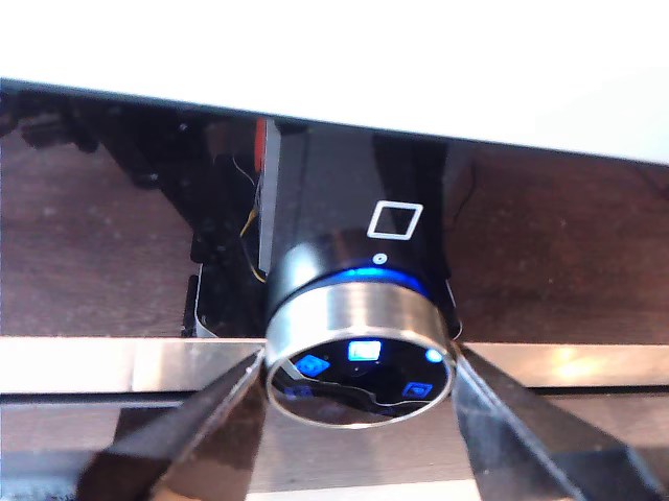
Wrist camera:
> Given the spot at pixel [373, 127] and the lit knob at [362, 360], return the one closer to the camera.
The spot at pixel [373, 127]
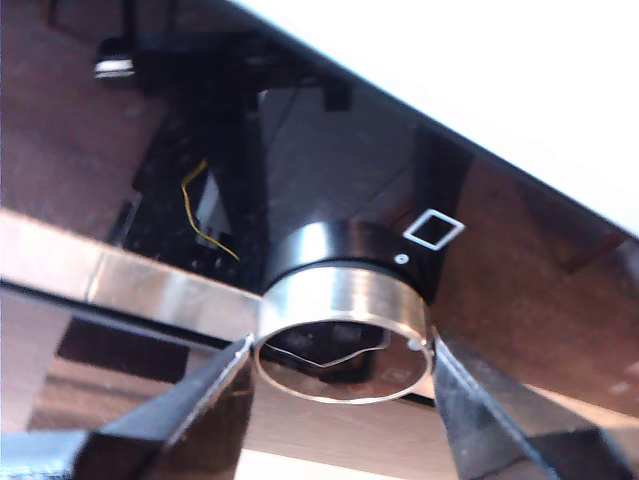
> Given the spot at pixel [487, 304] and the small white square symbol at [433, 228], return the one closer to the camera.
The small white square symbol at [433, 228]
